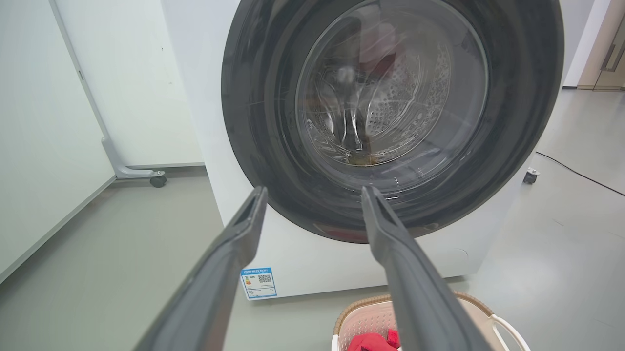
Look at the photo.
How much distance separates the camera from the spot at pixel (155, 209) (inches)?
Roughly 37.1 in from the viewpoint.
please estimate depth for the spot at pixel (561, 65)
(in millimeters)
About 316 mm.
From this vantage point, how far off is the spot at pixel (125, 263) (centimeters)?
It's roughly 70.7 cm from the lens.
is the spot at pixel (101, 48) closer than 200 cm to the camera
Yes.
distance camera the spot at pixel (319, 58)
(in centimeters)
The camera is 32.3 cm from the spot at pixel (319, 58).
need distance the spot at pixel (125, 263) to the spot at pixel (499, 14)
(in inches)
I'd say 40.1 in.
